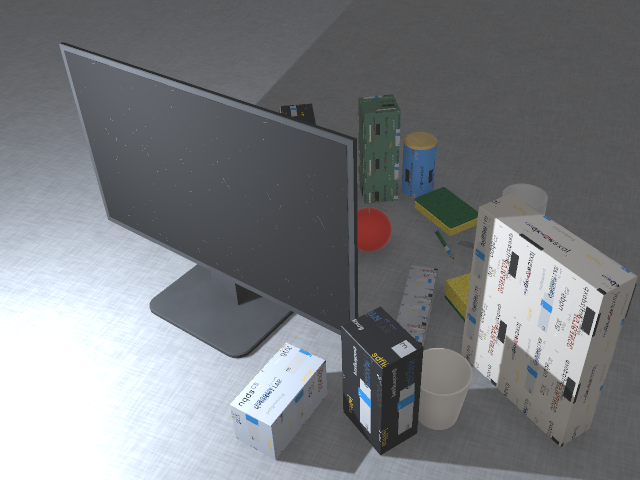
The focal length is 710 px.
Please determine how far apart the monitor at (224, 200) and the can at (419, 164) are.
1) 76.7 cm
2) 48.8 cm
2
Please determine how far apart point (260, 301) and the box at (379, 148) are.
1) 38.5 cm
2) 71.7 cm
1
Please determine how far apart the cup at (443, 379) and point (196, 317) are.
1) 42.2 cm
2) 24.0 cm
1
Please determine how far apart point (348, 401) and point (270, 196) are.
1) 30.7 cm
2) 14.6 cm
1
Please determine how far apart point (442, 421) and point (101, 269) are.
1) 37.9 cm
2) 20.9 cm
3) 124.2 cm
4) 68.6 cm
4
